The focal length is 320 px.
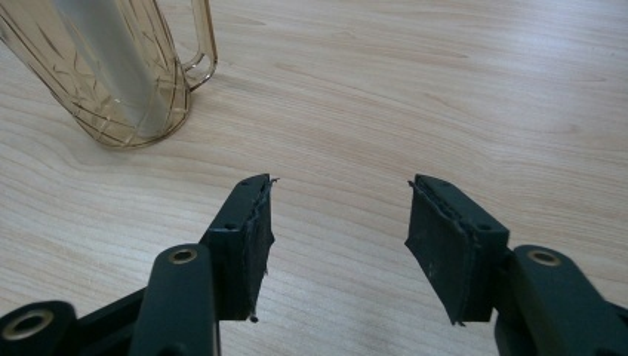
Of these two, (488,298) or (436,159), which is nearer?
(488,298)

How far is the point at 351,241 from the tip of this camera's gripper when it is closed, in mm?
59

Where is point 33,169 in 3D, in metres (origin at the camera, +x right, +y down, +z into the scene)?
(-0.173, -0.005, 0.197)

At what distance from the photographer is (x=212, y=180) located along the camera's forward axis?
18.9cm

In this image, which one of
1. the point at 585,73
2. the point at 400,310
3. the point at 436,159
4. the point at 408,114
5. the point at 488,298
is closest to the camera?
the point at 488,298

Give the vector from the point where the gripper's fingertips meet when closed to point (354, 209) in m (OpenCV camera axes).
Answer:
(0.014, 0.011, 0.063)

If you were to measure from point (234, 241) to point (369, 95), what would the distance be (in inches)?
7.19

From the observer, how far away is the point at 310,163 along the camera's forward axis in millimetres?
195

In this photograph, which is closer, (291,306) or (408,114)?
(291,306)

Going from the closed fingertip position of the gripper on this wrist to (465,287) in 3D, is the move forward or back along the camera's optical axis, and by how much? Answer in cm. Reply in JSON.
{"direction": "back", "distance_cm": 3.9}

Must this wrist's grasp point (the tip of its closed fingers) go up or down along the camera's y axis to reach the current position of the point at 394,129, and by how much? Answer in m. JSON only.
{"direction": "up", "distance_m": 0.038}

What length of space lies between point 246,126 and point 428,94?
0.428 feet

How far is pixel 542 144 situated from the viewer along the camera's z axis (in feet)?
0.655

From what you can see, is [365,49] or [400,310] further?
[365,49]

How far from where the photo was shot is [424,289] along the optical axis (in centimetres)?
15.0

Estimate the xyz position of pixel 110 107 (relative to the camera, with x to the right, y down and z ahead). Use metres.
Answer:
(-0.114, -0.039, 0.180)

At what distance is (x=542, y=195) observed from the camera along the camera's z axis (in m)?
0.178

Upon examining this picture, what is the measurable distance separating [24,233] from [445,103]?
26.5 centimetres

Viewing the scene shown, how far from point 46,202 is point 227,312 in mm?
171

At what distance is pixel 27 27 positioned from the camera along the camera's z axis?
5.32 inches

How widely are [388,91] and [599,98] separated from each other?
145 mm

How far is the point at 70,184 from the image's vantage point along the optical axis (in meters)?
0.190

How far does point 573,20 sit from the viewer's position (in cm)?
28.4

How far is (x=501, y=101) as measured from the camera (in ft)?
0.732

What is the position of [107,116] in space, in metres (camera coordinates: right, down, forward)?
(-0.118, -0.035, 0.184)

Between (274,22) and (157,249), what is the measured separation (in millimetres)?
222

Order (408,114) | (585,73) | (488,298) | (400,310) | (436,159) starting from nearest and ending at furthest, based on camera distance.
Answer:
(488,298), (400,310), (436,159), (408,114), (585,73)
